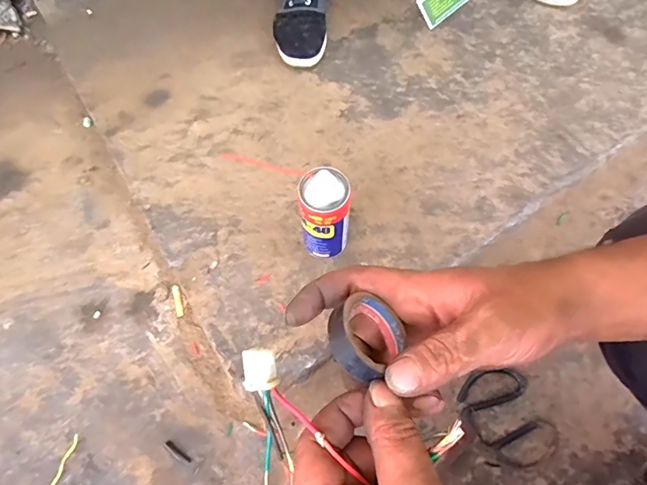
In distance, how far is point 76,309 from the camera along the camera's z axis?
2.247 ft

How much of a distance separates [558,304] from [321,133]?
57.3 centimetres

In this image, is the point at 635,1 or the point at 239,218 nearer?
the point at 239,218

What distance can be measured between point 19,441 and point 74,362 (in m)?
0.115

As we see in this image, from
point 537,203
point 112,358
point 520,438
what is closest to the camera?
point 520,438

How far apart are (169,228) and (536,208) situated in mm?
575

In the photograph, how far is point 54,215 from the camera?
0.755 meters

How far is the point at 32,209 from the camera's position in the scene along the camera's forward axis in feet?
2.508

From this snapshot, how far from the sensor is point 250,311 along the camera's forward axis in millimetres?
638

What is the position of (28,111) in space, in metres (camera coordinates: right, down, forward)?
(-0.565, -0.250, 0.861)

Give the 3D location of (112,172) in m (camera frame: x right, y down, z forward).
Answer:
(-0.365, -0.122, 0.781)

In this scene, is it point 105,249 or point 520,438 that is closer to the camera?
point 520,438

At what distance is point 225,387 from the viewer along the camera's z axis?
627mm

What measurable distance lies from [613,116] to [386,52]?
0.422 metres

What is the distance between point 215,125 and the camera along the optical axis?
30.92 inches

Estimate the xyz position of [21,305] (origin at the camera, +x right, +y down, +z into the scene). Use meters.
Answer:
(-0.465, 0.097, 0.692)

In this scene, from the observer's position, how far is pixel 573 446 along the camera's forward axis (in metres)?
0.582

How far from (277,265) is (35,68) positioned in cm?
70.9

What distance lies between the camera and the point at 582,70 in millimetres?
844

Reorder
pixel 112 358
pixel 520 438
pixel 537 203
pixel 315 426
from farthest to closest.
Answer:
pixel 537 203 > pixel 112 358 > pixel 520 438 > pixel 315 426

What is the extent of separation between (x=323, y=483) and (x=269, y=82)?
2.435 feet

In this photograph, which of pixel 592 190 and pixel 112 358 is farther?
pixel 592 190

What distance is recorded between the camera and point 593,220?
0.711 meters
